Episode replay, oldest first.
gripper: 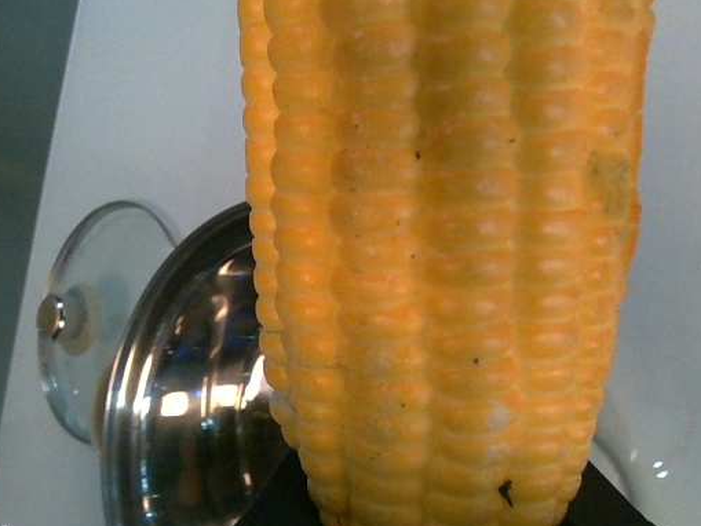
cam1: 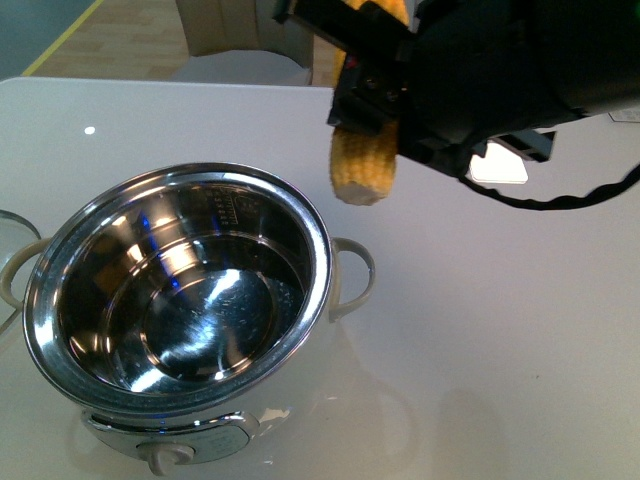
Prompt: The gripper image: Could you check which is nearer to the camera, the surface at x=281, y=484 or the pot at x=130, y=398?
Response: surface at x=281, y=484

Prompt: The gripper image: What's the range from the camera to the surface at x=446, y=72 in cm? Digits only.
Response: 5.7

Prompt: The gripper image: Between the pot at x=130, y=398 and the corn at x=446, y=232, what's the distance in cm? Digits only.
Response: 30.0

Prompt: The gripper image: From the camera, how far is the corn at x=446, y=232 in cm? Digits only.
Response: 5.8

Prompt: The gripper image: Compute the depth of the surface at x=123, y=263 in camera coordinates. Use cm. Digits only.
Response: 53.4

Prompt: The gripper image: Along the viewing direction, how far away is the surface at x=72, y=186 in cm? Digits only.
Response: 61.5

